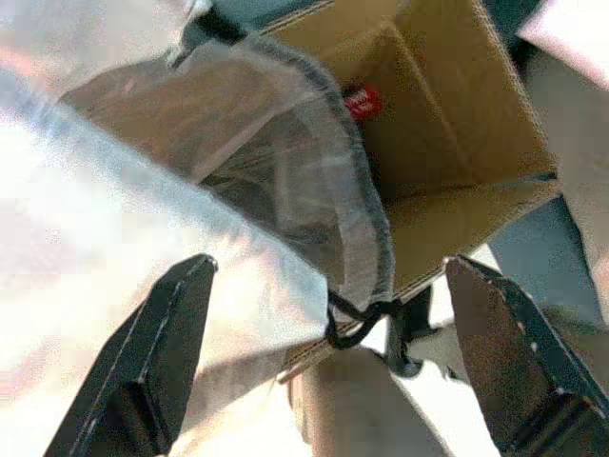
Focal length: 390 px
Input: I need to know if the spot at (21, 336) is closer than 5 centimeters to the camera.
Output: no
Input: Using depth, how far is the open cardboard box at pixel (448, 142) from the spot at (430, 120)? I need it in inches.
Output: 1.4
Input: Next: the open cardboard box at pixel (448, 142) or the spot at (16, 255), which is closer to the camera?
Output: spot at (16, 255)
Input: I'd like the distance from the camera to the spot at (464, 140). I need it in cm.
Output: 44.9
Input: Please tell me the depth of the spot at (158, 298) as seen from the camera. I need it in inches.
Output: 3.2
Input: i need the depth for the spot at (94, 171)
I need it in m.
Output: 0.107
